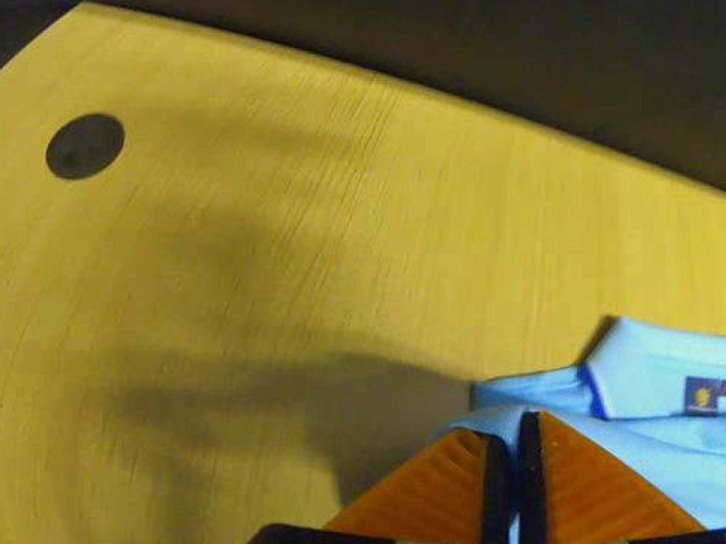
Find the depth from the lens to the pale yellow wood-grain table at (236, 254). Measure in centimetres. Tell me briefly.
Maybe 24.3 cm.

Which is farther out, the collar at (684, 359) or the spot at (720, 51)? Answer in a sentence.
That's the collar at (684, 359).

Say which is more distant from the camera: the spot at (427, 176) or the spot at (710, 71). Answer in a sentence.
The spot at (427, 176) sits farther back.

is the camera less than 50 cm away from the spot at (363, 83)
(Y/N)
Y.

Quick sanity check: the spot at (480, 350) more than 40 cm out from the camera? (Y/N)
N.

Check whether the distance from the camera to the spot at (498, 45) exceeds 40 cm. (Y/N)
N.

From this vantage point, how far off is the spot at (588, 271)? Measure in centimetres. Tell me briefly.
Close to 25.9 cm.

